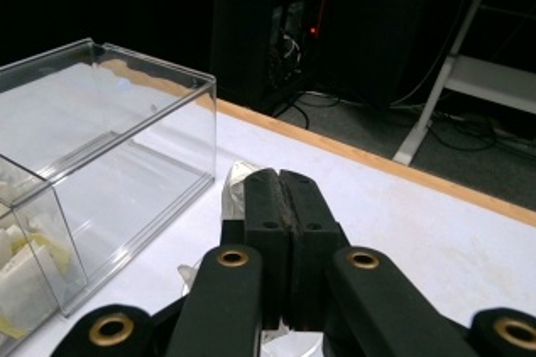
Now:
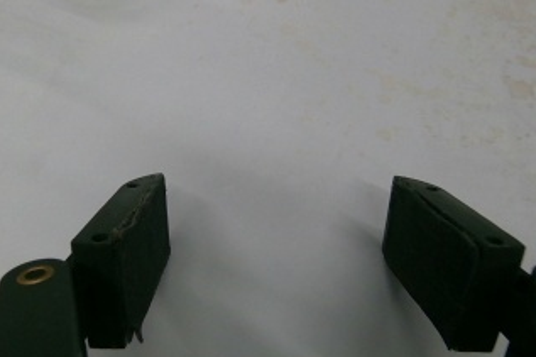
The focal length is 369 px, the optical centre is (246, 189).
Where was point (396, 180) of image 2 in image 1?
on the gripper
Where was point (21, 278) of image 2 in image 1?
on the gripper
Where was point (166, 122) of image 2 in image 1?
out of view
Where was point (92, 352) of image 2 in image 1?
on the gripper
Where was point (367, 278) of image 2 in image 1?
out of view
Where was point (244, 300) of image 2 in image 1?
out of view
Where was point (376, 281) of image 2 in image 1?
out of view
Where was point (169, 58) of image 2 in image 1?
out of view
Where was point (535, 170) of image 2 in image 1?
out of view
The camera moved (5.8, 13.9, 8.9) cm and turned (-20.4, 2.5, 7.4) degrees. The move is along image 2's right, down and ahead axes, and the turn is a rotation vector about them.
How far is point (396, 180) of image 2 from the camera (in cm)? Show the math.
Match in image 1: it moves with the camera, so can't triangulate
Estimated depth ≈ 9.1 cm
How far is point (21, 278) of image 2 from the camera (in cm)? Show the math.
Match in image 1: it moves with the camera, so can't triangulate
Estimated depth ≈ 6.1 cm
